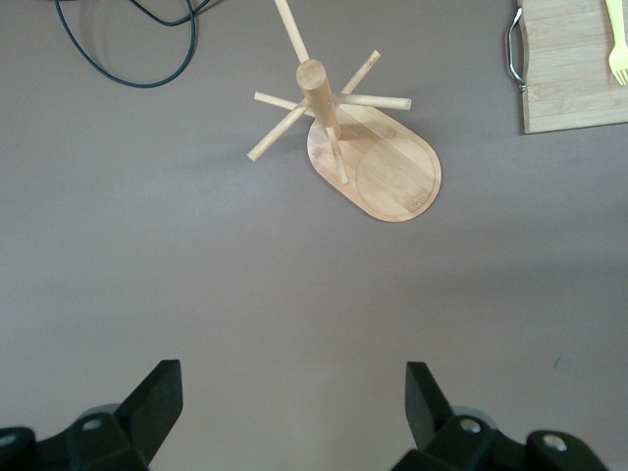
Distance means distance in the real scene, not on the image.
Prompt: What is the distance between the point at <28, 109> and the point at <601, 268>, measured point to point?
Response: About 0.955 meters apart.

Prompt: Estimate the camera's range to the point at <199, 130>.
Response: It's about 0.611 meters away.

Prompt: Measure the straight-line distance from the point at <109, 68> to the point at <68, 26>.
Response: Straight line: 0.094 meters.

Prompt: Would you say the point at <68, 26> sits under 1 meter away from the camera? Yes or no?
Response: yes

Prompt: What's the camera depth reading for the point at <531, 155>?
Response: It's roughly 0.565 meters from the lens.

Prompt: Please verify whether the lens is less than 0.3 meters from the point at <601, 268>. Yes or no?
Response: no

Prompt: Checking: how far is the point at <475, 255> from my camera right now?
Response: Roughly 0.589 meters from the viewpoint.

